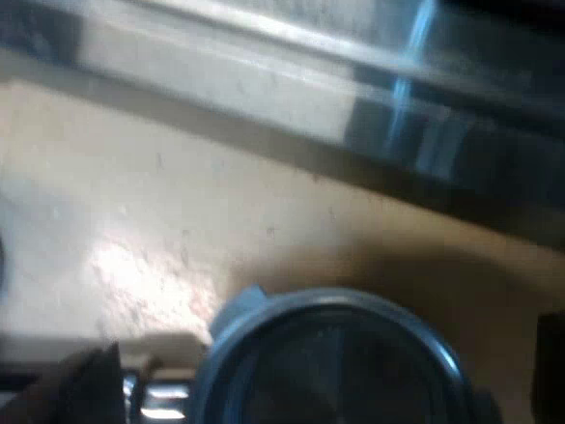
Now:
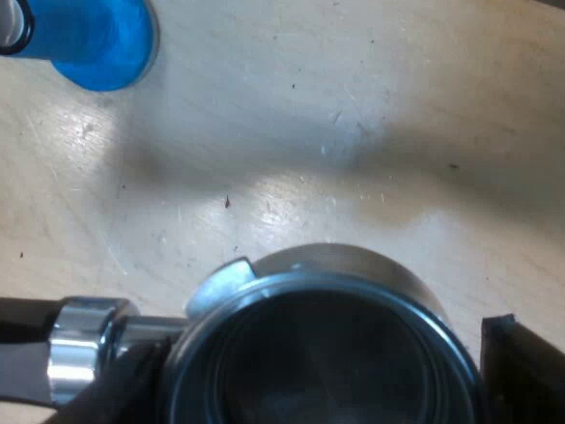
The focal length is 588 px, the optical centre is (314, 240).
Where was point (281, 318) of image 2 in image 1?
moved
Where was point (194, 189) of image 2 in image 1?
out of view
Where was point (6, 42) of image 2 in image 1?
out of view
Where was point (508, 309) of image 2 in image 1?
out of view
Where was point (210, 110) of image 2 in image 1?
hidden
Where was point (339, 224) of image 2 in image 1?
out of view
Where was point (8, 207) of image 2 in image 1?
out of view
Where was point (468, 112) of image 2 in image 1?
hidden
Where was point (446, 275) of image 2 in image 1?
out of view
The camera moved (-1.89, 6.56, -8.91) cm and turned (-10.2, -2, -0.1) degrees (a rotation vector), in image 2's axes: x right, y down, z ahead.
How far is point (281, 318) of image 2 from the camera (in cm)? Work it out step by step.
Same point in image 1: it moved, so can't triangulate
Depth by eye ≈ 12.5 cm
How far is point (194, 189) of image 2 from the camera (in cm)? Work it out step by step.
Same point in image 1: out of view, so can't triangulate
Depth by eye ≈ 27.5 cm
